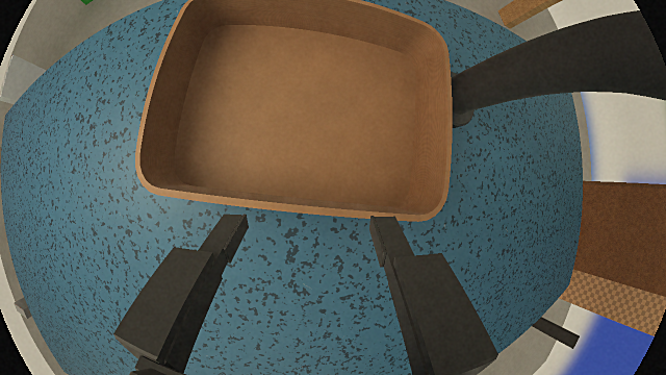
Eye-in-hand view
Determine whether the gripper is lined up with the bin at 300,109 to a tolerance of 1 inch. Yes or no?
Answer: no
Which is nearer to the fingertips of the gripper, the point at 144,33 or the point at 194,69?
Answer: point at 194,69
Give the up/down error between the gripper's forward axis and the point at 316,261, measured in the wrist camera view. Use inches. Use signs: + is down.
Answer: 4.9
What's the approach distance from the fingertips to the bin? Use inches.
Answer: 6.4
